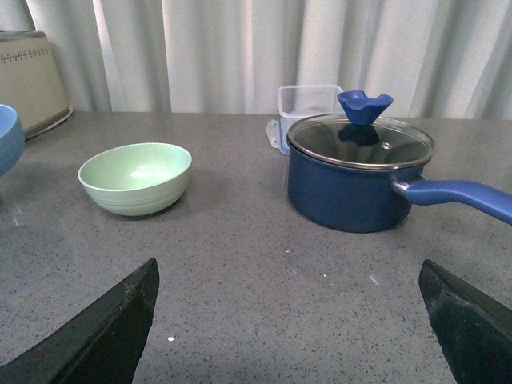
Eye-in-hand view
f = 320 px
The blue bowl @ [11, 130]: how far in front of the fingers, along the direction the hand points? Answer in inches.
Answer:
That'd be 10.3 inches.
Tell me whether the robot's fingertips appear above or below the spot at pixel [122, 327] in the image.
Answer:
The robot's fingertips appear above the spot at pixel [122, 327] in the image.
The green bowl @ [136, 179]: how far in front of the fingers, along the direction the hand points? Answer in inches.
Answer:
That'd be 12.9 inches.
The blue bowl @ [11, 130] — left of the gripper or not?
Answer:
Yes
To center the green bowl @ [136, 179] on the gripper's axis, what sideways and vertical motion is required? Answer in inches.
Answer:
Shift 7.1 inches to the left and 5.4 inches down.
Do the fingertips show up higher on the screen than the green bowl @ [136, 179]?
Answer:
No.
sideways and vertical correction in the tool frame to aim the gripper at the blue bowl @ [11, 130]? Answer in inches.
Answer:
To line the gripper up with the blue bowl @ [11, 130] in its own frame, it should move 11.0 inches to the left and 1.6 inches down.
